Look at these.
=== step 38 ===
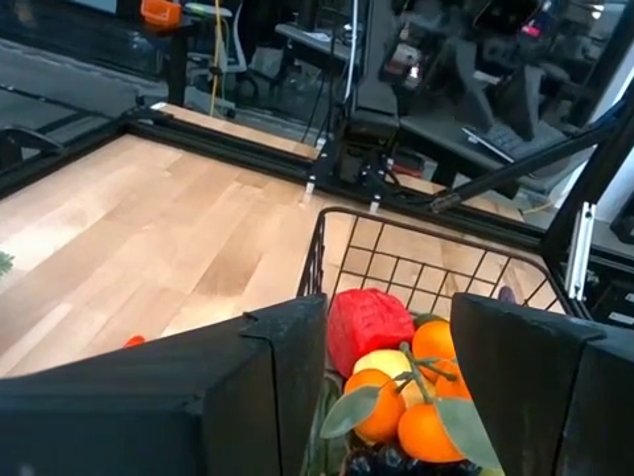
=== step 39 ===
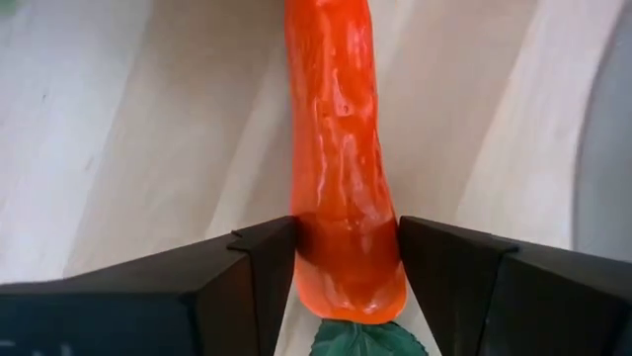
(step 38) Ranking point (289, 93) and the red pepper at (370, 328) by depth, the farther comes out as point (289, 93).
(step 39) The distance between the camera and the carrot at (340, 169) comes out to 9 centimetres.
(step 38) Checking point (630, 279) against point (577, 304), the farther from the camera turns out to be point (630, 279).
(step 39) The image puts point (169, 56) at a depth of 10 centimetres.
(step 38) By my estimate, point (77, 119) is 312 centimetres from the camera.
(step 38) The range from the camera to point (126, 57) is 369 centimetres.
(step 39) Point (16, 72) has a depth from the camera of 9 centimetres.
